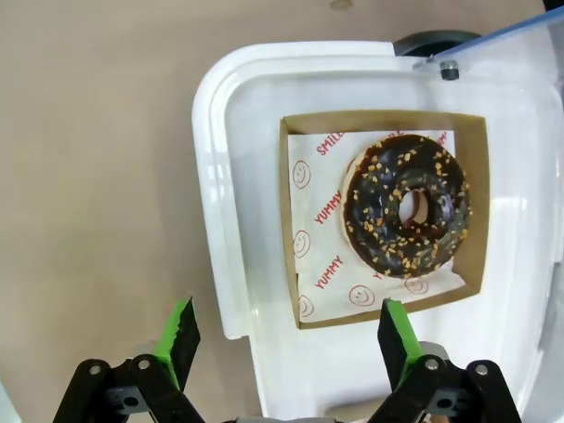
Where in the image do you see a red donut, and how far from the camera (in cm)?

I can't see the red donut here.

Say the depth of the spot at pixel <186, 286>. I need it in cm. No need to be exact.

23 cm

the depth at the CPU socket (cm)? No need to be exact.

No CPU socket in view, so I can't say.

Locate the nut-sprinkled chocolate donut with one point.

<408, 204>

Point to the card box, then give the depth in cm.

<295, 226>, 22 cm

